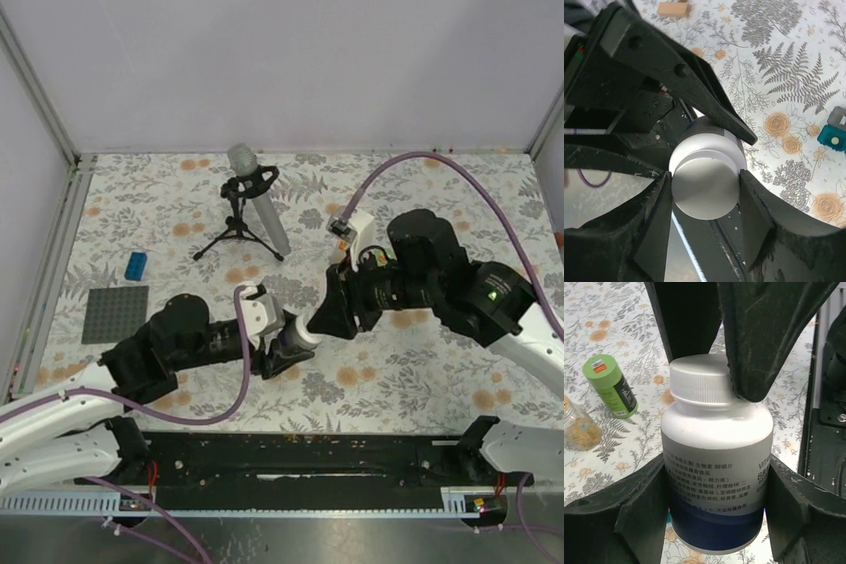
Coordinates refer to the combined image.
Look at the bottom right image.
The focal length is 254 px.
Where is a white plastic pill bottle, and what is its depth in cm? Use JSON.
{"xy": [717, 440], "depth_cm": 9.3}
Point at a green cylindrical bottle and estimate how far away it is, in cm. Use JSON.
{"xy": [611, 385], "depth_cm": 37.9}
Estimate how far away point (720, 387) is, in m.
0.090
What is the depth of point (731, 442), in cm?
9.3
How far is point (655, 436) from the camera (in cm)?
42.7
